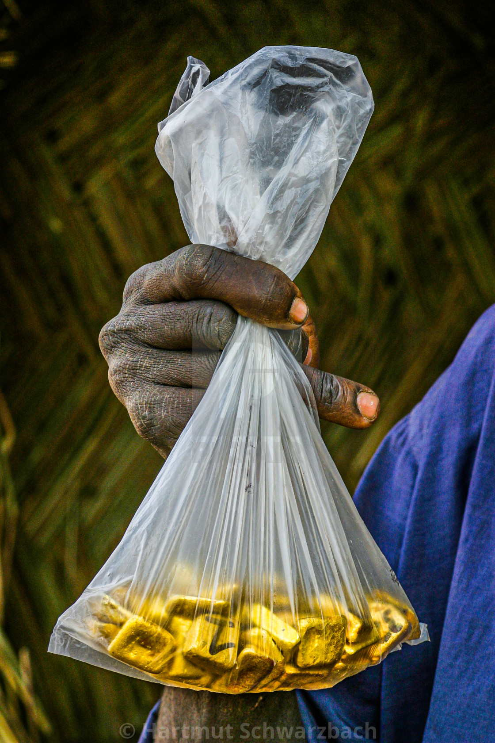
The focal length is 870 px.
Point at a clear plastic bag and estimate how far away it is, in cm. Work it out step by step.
Position in the image: (254, 430)
Endpoints: (231, 689), (276, 47)
Size in pixels = sqrt((276 - 231)**2 + (689 - 47)**2) = 644 px
Physical size ~ 26.0 cm
Depth = focal length * physical size / size in pixels = 870 * 26.0 / 644 = 35.1 cm
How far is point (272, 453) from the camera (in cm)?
35.4
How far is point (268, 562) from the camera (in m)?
0.34
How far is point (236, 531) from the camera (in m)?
0.35
